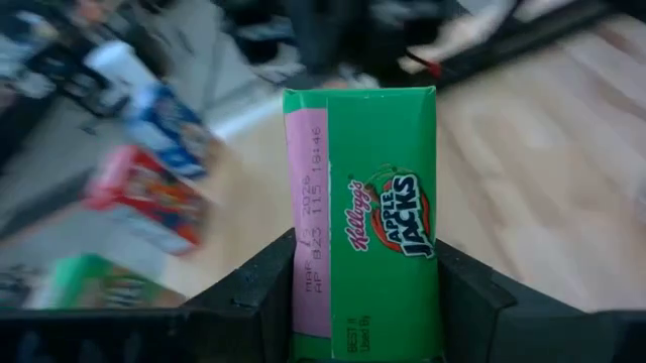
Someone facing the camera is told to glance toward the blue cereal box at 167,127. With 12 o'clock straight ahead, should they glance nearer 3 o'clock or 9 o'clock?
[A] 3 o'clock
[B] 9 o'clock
[A]
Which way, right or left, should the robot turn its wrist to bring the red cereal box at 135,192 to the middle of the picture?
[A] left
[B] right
[A]
